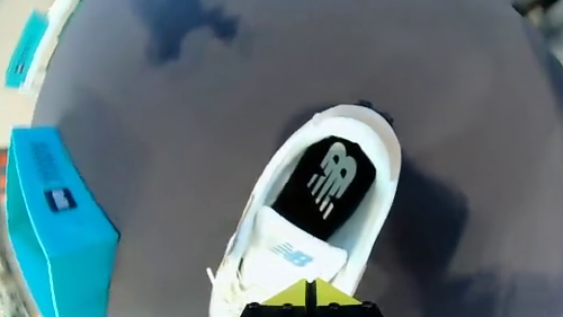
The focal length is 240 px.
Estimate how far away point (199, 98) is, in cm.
24.3
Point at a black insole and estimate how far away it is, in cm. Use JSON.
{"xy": [330, 182], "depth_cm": 19.5}
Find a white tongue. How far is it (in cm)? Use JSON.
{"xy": [283, 255], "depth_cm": 13.8}
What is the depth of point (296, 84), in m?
0.230
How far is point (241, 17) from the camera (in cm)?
22.8
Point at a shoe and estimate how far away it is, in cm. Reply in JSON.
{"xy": [318, 208], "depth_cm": 19.9}
